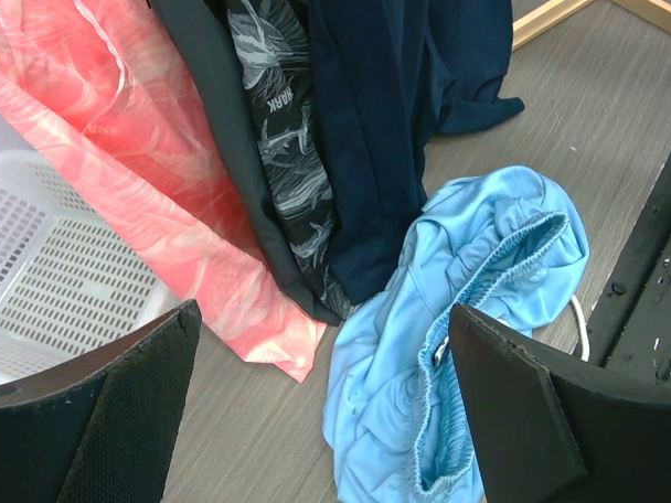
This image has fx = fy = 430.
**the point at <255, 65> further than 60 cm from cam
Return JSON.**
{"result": false}

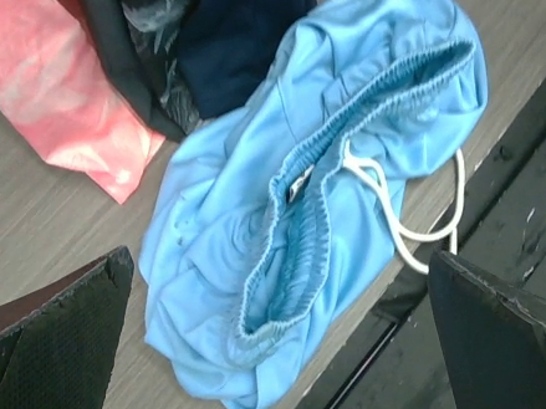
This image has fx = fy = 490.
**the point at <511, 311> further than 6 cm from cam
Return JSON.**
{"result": true}

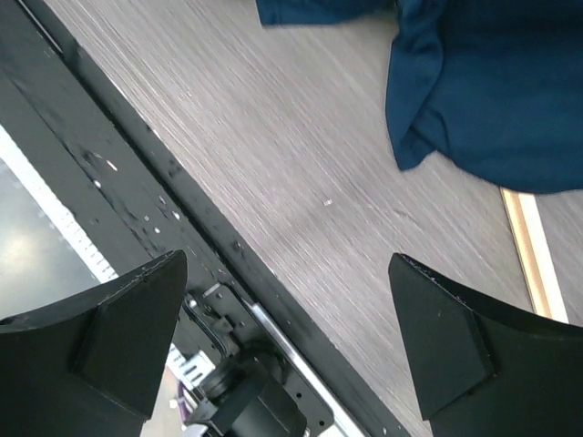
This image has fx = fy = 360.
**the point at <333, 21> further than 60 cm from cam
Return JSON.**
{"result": false}

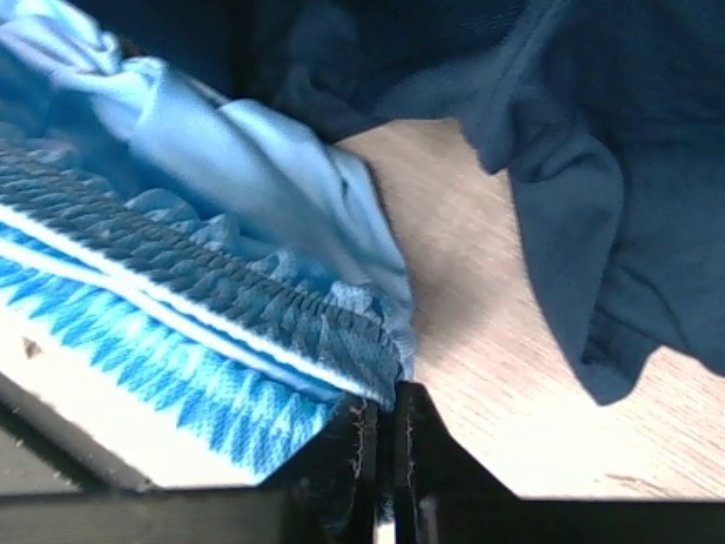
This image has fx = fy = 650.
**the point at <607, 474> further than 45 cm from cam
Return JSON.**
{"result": false}

